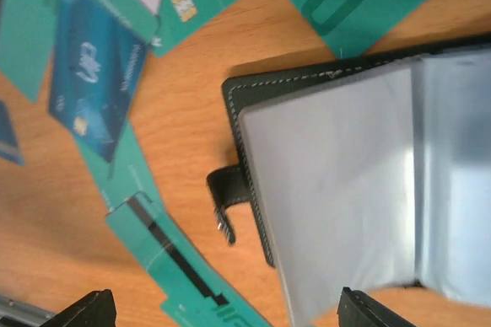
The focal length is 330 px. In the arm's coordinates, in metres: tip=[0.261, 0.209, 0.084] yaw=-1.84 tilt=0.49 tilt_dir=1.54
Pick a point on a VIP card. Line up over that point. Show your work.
VIP card: pixel (100, 56)
Spot straight below the gripper: (304, 185)
Error right in the picture ≈ -0.109 m
Error up in the picture ≈ 0.049 m
Picture right, in the arm's axes = (cos(yaw), sin(yaw)) = (cos(-1.84), sin(-1.84)) = (-0.266, -0.964)
Picture up, in the arm's axes = (-sin(yaw), cos(yaw)) = (0.964, -0.266)
Move = error right · picture right + error up · picture up = -0.109 · (-0.266, -0.964) + 0.049 · (0.964, -0.266) = (0.076, 0.092) m
Target = tip + move = (0.261, 0.209) + (0.076, 0.092) = (0.337, 0.301) m
Length of the move = √(0.076² + 0.092²) = 0.119 m
Lined up already (within 0.02 m)? 0.119 ≥ 0.02, so no
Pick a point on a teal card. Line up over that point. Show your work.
Teal card: pixel (351, 19)
Spot straight below the gripper: (304, 185)
Error right in the picture ≈ 0.009 m
Error up in the picture ≈ 0.070 m
Picture right, in the arm's axes = (cos(yaw), sin(yaw)) = (cos(-1.84), sin(-1.84)) = (-0.266, -0.964)
Picture up, in the arm's axes = (-sin(yaw), cos(yaw)) = (0.964, -0.266)
Move = error right · picture right + error up · picture up = 0.009 · (-0.266, -0.964) + 0.070 · (0.964, -0.266) = (0.065, -0.027) m
Target = tip + move = (0.261, 0.209) + (0.065, -0.027) = (0.326, 0.182) m
Length of the move = √(0.065² + (-0.027)²) = 0.070 m
Lined up already (within 0.02 m)? 0.070 ≥ 0.02, so no
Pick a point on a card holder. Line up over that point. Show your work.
Card holder: pixel (229, 184)
Spot straight below the gripper: (304, 185)
Error right in the picture ≈ -0.032 m
Error up in the picture ≈ -0.001 m
Picture right, in the arm's axes = (cos(yaw), sin(yaw)) = (cos(-1.84), sin(-1.84)) = (-0.266, -0.964)
Picture up, in the arm's axes = (-sin(yaw), cos(yaw)) = (0.964, -0.266)
Move = error right · picture right + error up · picture up = -0.032 · (-0.266, -0.964) + (-0.001) · (0.964, -0.266) = (0.008, 0.031) m
Target = tip + move = (0.261, 0.209) + (0.008, 0.031) = (0.269, 0.240) m
Length of the move = √(0.008² + 0.031²) = 0.032 m
Lined up already (within 0.02 m)? 0.032 ≥ 0.02, so no
